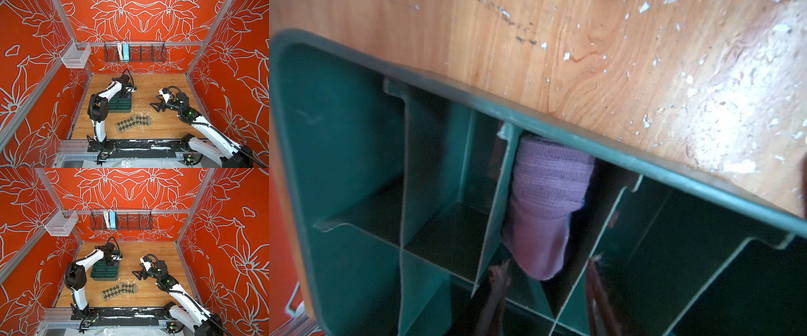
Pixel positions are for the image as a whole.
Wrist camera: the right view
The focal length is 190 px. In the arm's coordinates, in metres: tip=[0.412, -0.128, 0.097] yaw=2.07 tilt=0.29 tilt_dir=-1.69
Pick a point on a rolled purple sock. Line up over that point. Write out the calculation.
Rolled purple sock: pixel (546, 203)
Where the gripper would land: (548, 241)
Error right in the image ≈ -0.002 m
Error up in the image ≈ 0.024 m
Image right, in the arm's axes = (cos(yaw), sin(yaw)) = (cos(2.07), sin(2.07)) = (-0.479, 0.878)
Image up, in the arm's axes = (-sin(yaw), cos(yaw)) = (-0.878, -0.479)
Move = error right × image right + error up × image up = -0.002 × (-0.479, 0.878) + 0.024 × (-0.878, -0.479) = (-0.020, -0.013) m
Goal = tip + move = (0.412, -0.128) + (-0.020, -0.013) = (0.392, -0.141) m
Distance to move = √((-0.020)² + (-0.013)²) = 0.024 m
Already lined up (within 0.02 m)? 0.024 ≥ 0.02, so no
